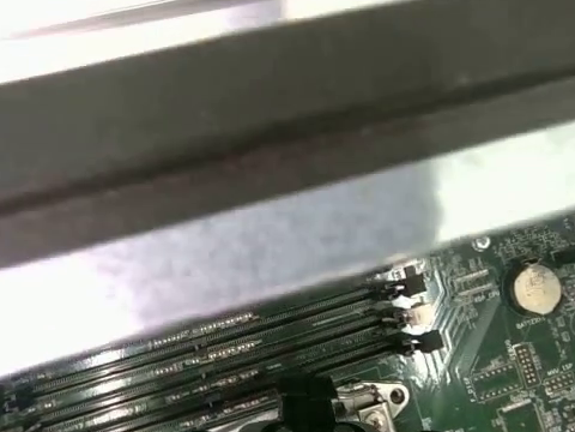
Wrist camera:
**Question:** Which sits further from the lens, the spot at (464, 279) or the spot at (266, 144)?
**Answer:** The spot at (464, 279) is farther.

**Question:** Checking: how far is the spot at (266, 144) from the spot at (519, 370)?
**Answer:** About 19.3 cm apart.

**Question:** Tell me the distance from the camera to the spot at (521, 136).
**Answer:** 3.7 cm.

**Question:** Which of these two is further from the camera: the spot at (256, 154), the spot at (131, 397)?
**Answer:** It's the spot at (131, 397).

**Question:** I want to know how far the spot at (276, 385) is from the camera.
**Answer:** 17.4 cm, roughly.

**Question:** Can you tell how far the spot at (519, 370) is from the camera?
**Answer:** Around 18.9 cm.

